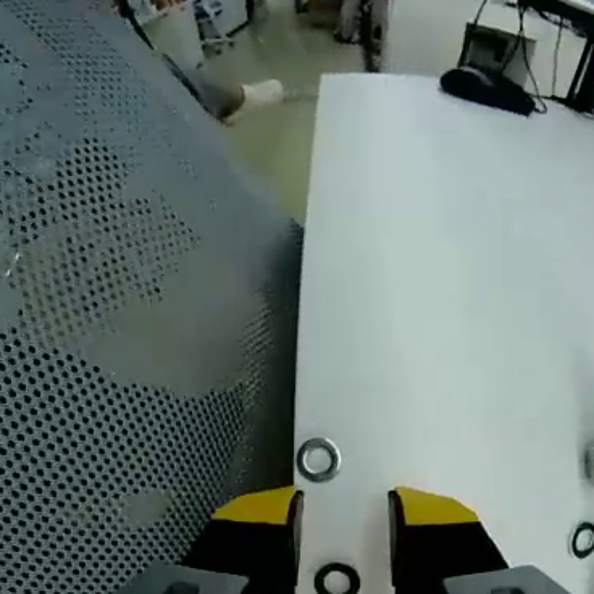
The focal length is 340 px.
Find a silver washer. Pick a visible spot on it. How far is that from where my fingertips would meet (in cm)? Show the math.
Where the fingertips would meet: pixel (359, 481), depth ≈ 12.8 cm
Silver washer: pixel (317, 459), depth ≈ 14.2 cm
Ahead = object depth − fingertip depth = 14.2 − 12.8 = 1.4 cm
Right of the fingertips ≈ -1.7 cm
Down from the fingertips ≈ -0.4 cm
Distance = √(ahead² + right² + down²) = √(1.4² + (-1.7)² + (-0.4)²) = 2.2 cm
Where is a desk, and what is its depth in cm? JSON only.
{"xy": [485, 244], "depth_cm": 19.1}
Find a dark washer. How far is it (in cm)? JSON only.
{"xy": [338, 581], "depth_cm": 11.8}
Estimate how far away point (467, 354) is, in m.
0.160
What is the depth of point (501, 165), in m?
0.229
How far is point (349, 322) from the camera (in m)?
0.171
